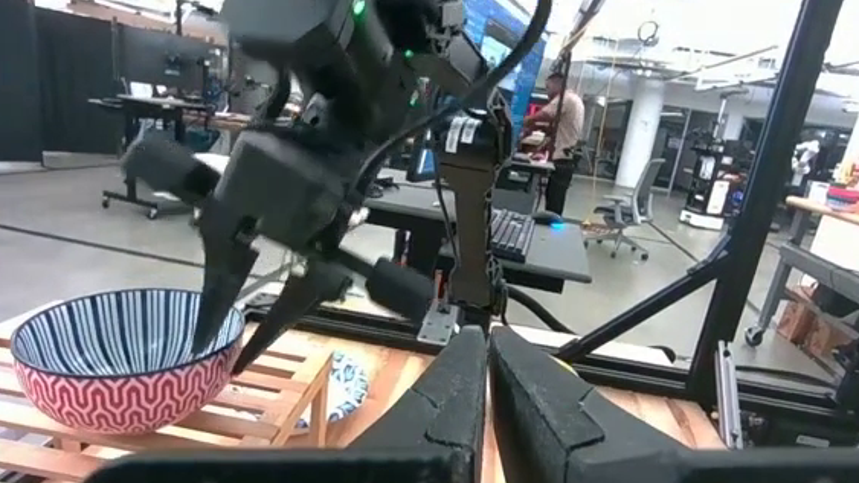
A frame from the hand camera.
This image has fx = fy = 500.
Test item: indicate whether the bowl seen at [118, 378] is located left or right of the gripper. Left
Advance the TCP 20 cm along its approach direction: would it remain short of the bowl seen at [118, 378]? Nope
